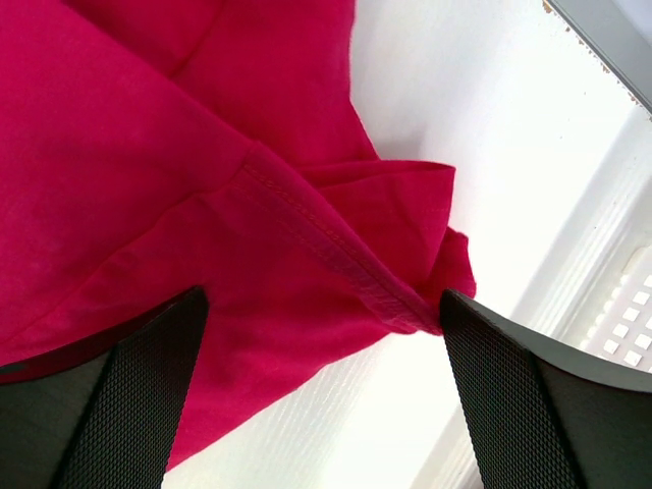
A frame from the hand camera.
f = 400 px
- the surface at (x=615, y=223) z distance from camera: 0.224 meters
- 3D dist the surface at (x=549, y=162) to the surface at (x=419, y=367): 0.121 meters
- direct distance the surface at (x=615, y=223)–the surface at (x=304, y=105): 0.197 meters
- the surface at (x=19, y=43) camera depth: 0.107 meters
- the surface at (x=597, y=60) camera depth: 0.186 meters
